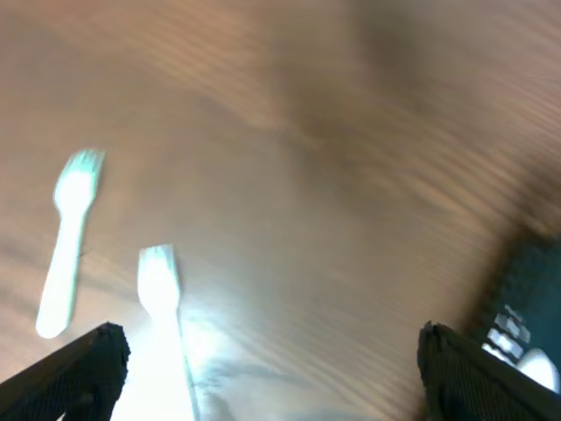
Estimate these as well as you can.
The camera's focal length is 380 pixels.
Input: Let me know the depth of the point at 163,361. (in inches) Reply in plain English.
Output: From the lens, the point at 163,361 is about 12.7 in away.
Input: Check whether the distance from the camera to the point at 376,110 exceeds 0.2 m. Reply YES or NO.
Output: YES
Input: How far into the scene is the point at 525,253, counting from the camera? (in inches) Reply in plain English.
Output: From the viewpoint of this photo, the point at 525,253 is 12.3 in away.
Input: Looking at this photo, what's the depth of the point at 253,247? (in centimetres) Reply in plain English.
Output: The depth of the point at 253,247 is 33.0 cm.
